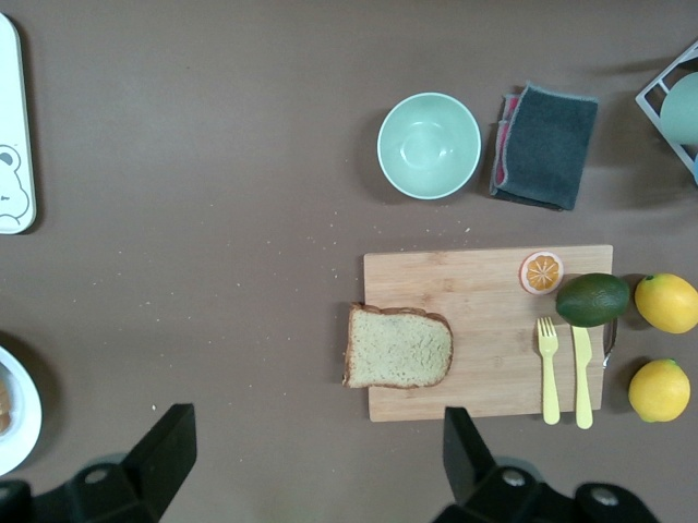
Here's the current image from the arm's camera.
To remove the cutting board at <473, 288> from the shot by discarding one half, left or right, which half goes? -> right
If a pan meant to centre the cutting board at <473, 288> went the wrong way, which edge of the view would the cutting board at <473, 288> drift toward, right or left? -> right
